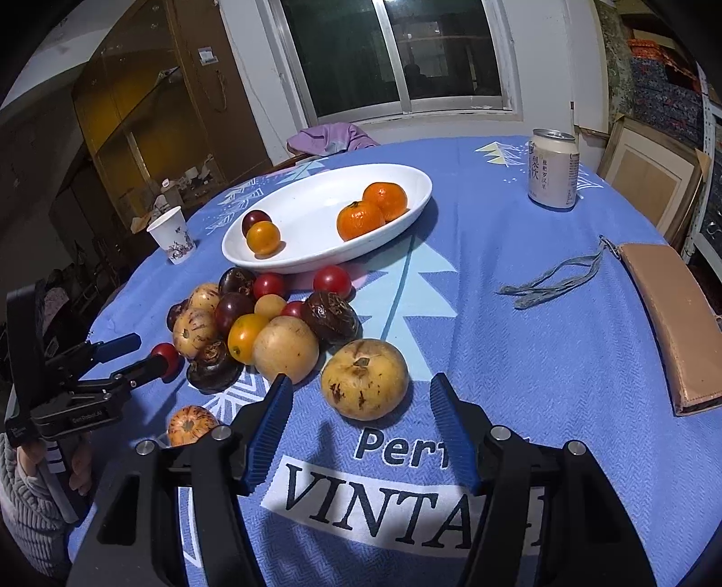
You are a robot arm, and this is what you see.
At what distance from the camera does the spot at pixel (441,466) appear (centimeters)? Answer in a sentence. The camera is separated from the spot at pixel (441,466) by 11.5 centimeters.
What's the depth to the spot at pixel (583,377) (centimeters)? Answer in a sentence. The spot at pixel (583,377) has a depth from the camera of 12.3 centimeters.
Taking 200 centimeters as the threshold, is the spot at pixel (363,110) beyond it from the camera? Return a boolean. False
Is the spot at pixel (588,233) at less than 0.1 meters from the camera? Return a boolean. False
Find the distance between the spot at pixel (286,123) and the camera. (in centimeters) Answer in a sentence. Looking through the camera, the spot at pixel (286,123) is about 122.7 centimeters away.
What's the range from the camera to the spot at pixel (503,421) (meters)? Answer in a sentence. The depth of the spot at pixel (503,421) is 0.123 meters.
